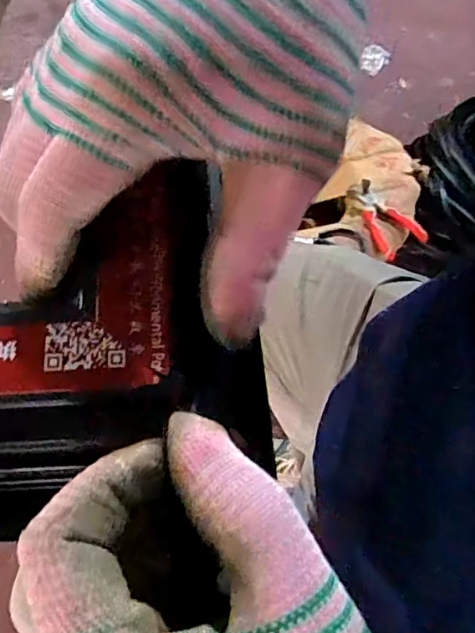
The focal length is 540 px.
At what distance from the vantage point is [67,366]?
0.16 m

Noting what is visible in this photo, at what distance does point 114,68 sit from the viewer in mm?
143

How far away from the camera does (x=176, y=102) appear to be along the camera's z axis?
5.85 inches

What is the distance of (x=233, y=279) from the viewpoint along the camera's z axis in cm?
16.6

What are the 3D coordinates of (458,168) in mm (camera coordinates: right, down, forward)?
(489, -330, 1285)

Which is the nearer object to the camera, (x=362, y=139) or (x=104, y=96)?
(x=104, y=96)

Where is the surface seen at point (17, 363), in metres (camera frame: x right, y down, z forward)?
(-0.068, 0.015, 0.159)

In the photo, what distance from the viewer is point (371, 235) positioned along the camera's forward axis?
43.70 inches

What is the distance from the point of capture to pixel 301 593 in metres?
0.13

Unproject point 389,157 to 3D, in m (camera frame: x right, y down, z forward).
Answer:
(0.322, -0.343, 1.226)

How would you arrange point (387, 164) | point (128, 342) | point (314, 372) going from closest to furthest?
point (128, 342)
point (314, 372)
point (387, 164)

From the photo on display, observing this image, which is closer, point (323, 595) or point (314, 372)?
point (323, 595)

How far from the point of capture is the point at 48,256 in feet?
0.54

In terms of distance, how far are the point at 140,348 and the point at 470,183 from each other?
126.2 centimetres

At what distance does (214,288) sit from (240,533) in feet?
0.23

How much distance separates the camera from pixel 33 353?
161 mm

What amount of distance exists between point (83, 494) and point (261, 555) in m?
0.05

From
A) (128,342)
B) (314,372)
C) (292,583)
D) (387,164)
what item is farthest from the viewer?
(387,164)

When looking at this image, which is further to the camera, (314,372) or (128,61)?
(314,372)

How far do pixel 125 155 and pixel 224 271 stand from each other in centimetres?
4.4

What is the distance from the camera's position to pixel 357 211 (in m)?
1.15

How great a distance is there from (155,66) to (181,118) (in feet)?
0.05
